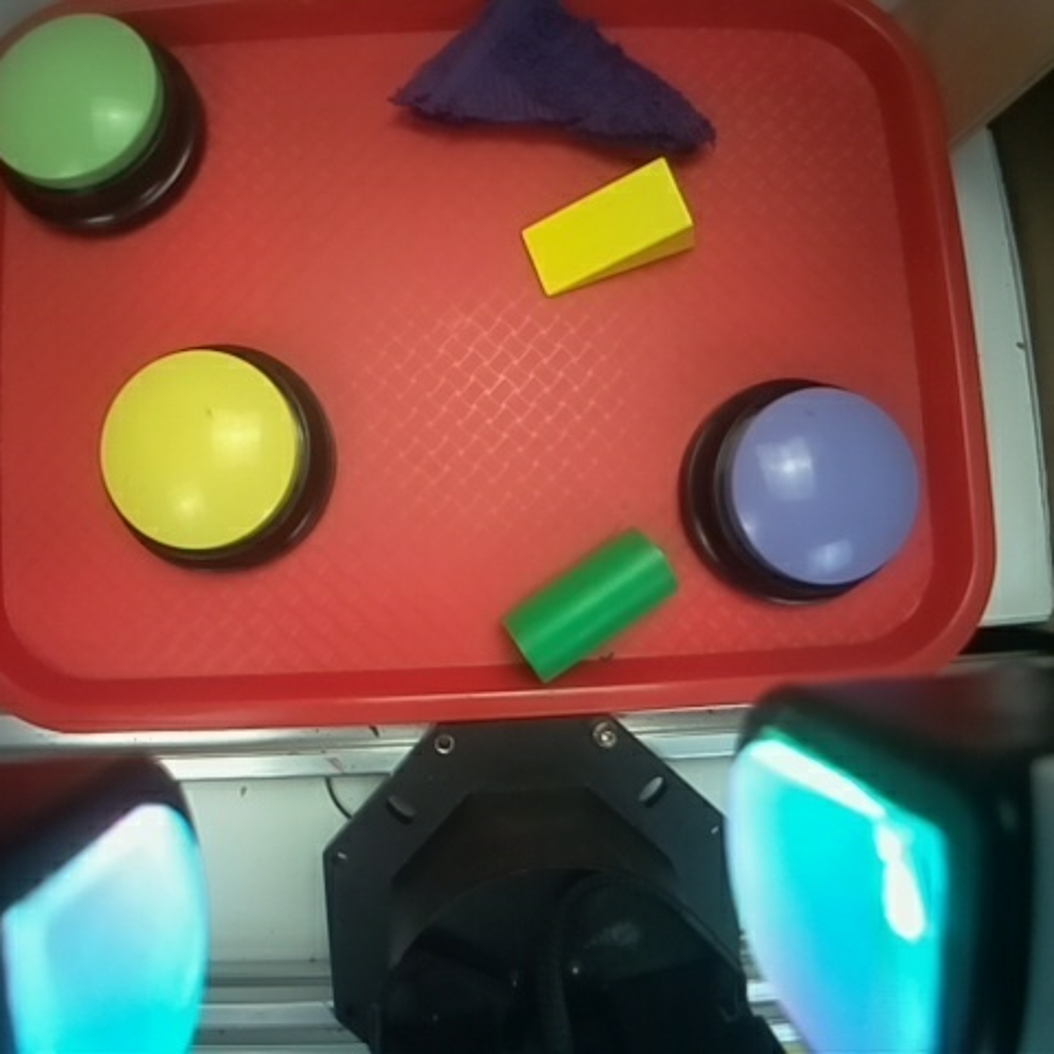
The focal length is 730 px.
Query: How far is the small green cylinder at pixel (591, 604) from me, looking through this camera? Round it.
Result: Approx. 25 centimeters.
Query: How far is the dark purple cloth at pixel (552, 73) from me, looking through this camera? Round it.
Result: Approx. 27 centimeters.
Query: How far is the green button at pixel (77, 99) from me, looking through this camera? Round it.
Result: Approx. 25 centimeters.
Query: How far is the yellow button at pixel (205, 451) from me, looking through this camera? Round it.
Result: Approx. 24 centimeters.
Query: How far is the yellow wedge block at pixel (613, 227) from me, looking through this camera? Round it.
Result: Approx. 27 centimeters.
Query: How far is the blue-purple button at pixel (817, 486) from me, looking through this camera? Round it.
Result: Approx. 24 centimeters.
